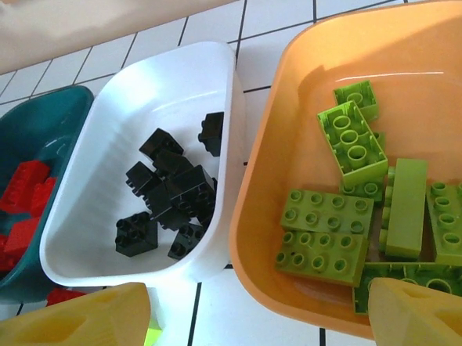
1. What's the spacing between the jaw tips and the orange tray near (265, 149)?
14.9 centimetres
2. Determine the axial distance between the fingertips and the white tray near (157, 77).
30.0 centimetres
3. Please state the horizontal and vertical adjustment that aligns the gripper's axis with the white tray near (157, 77).
11.0 centimetres to the left, 2.3 centimetres up
